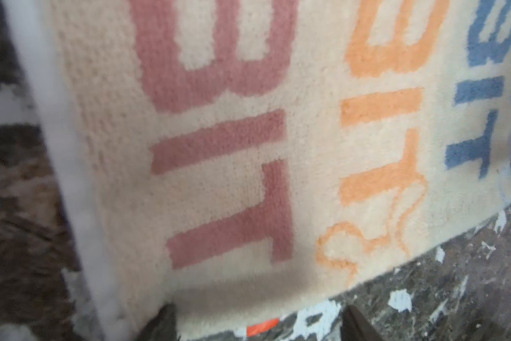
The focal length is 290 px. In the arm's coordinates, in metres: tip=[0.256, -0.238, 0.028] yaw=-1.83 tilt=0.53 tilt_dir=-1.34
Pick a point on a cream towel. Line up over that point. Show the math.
Cream towel: at (294, 67)
Going straight down, the gripper lands at: (238, 300)
Offset right in the image ≈ 0.015 m
Offset up in the image ≈ 0.074 m
Image right, in the arm's axes = (cos(yaw), sin(yaw)) = (cos(-1.83), sin(-1.83)) = (-0.256, -0.967)
Image up, in the arm's axes = (-sin(yaw), cos(yaw)) = (0.967, -0.256)
Move = offset right * image right + offset up * image up = 0.015 * (-0.256, -0.967) + 0.074 * (0.967, -0.256) = (0.068, -0.033) m
New position = tip + move = (0.256, -0.238) + (0.068, -0.033) = (0.324, -0.271) m
Length of the move = sqrt(0.068^2 + (-0.033)^2) = 0.076 m
Lined up already (within 0.02 m)? 0.076 >= 0.02, so no
